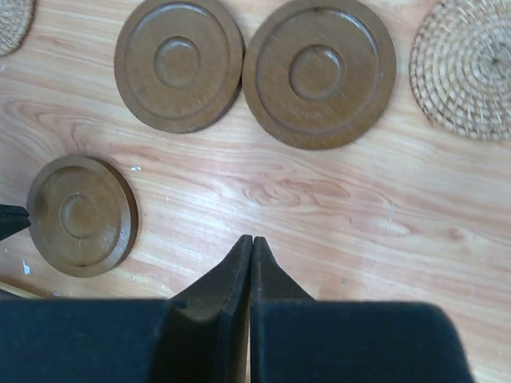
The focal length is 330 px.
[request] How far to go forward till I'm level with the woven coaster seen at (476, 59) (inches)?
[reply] 5.2 in in the pointing direction.
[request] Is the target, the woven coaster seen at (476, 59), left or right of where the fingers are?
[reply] right
